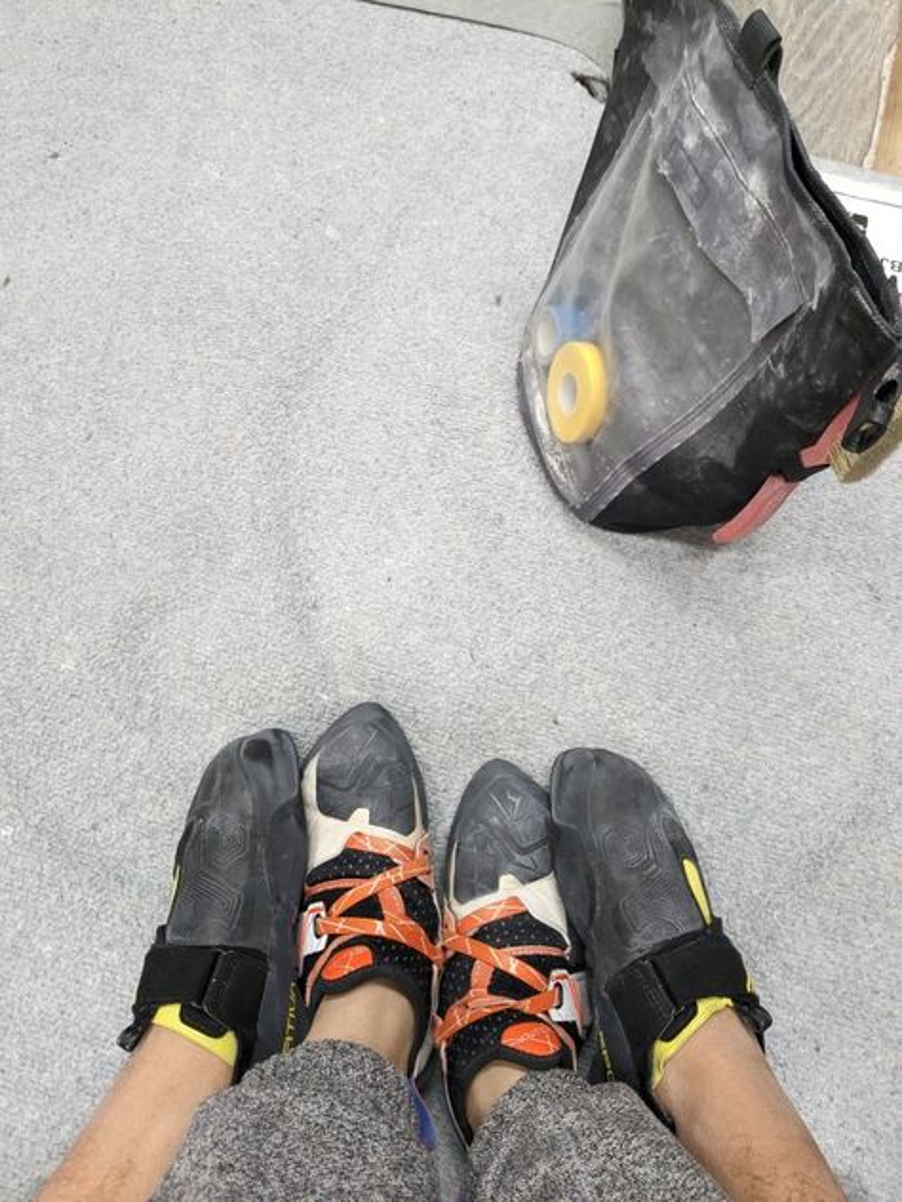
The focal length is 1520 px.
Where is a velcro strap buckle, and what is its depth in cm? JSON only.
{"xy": [680, 988], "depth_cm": 81.1}
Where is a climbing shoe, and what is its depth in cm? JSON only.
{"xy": [505, 940], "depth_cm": 85.4}
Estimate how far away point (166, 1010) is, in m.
0.803
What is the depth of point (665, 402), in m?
0.800
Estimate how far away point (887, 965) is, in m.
0.875
